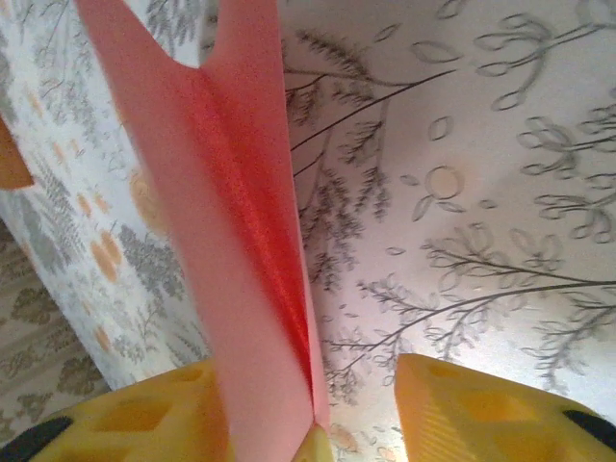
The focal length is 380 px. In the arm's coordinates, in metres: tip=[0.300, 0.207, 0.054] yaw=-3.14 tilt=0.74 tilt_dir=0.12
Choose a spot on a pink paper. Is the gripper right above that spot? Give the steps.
Pink paper: at (189, 115)
Where the gripper would land: (401, 292)
Gap right in the picture ≈ -0.071 m
Gap up in the picture ≈ 0.049 m
Picture right, in the arm's axes = (cos(yaw), sin(yaw)) = (cos(-3.14), sin(-3.14)) = (-1.000, -0.002)
Picture up, in the arm's axes = (-sin(yaw), cos(yaw)) = (0.002, -1.000)
Move = gap right * picture right + gap up * picture up = -0.071 * (-1.000, -0.002) + 0.049 * (0.002, -1.000) = (0.071, -0.049) m
Goal = tip + move = (0.300, 0.207) + (0.071, -0.049) = (0.371, 0.158) m
Distance to move = sqrt(0.071^2 + (-0.049)^2) = 0.086 m
Lined up (within 0.02 m)? 0.086 >= 0.02, so no
